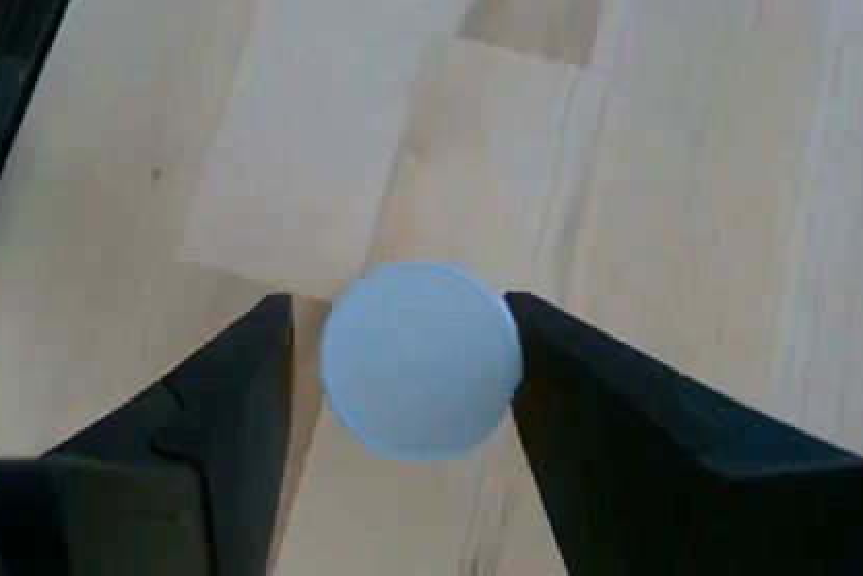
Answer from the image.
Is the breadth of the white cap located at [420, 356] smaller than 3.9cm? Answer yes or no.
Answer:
yes
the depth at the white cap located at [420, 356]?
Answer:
approx. 8.9cm
